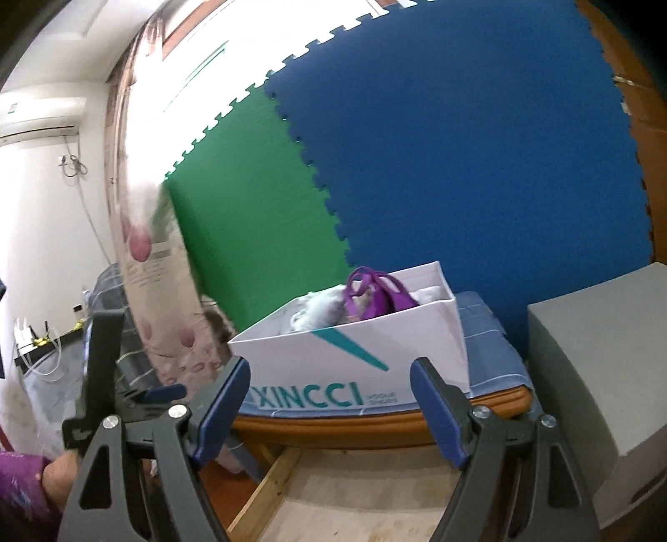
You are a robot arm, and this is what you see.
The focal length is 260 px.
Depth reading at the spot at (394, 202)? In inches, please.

23.1 in

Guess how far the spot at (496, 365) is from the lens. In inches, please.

9.9 in

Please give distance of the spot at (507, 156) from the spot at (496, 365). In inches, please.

18.9 in

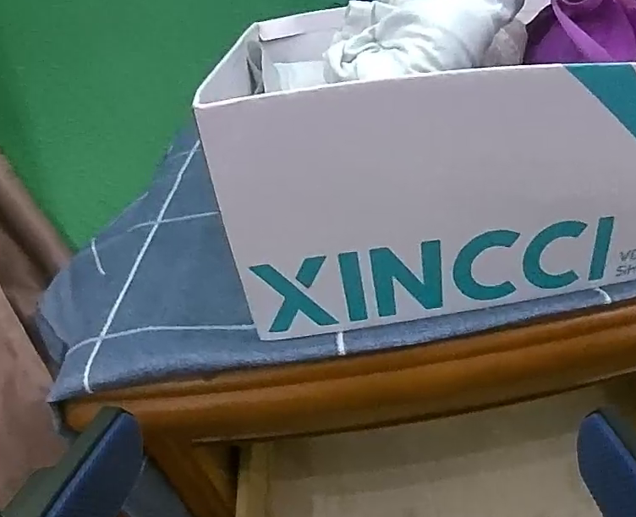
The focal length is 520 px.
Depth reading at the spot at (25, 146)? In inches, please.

25.8 in

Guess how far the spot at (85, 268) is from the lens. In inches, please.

22.7 in

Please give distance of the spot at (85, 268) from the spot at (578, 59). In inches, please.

21.7 in

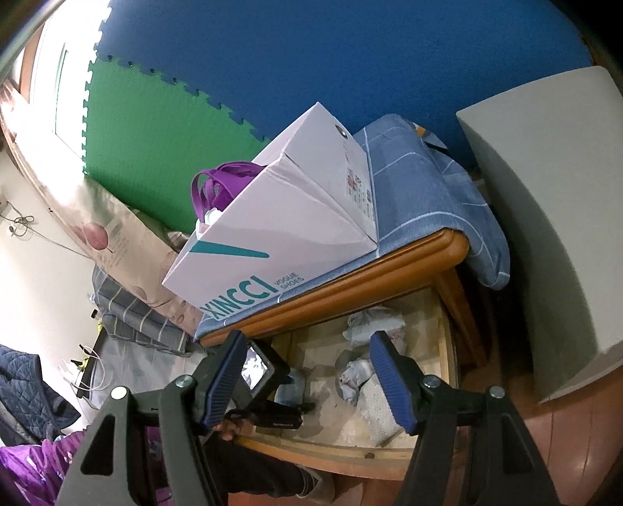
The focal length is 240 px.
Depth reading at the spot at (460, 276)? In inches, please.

9.0 in

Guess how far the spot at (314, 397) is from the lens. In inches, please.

16.8 in

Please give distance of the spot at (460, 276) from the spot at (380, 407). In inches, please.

8.1 in

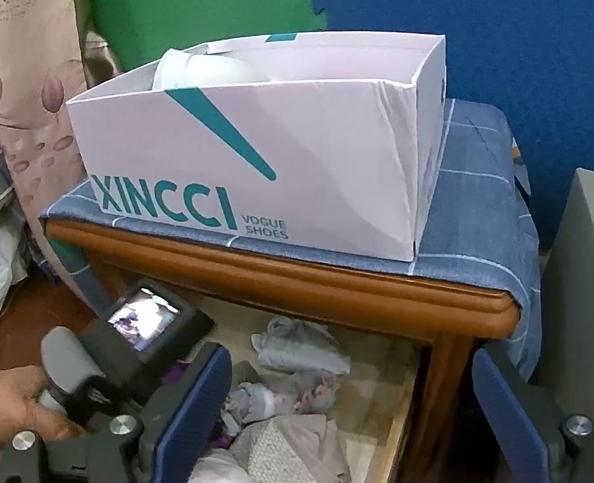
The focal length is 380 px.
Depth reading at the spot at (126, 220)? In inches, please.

12.5 in

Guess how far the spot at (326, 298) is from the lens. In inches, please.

9.7 in

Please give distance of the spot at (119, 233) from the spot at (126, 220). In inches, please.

0.5 in

